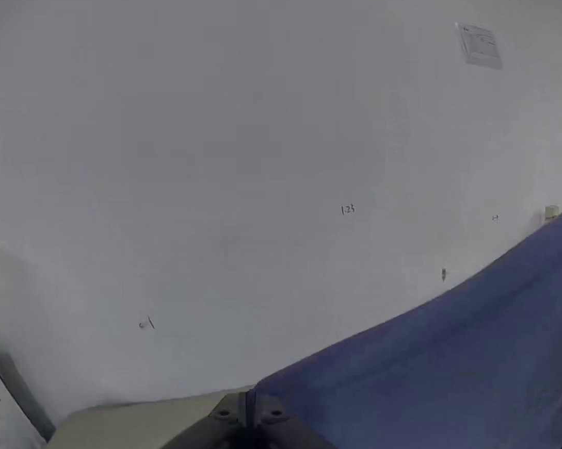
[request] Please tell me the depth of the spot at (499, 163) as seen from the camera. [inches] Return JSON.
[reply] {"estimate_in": 34}
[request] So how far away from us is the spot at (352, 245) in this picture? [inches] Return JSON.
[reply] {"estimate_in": 32}
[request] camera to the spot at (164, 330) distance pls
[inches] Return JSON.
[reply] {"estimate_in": 30}
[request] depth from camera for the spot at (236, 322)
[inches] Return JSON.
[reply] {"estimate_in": 32}
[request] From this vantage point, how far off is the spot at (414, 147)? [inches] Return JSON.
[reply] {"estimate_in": 32}
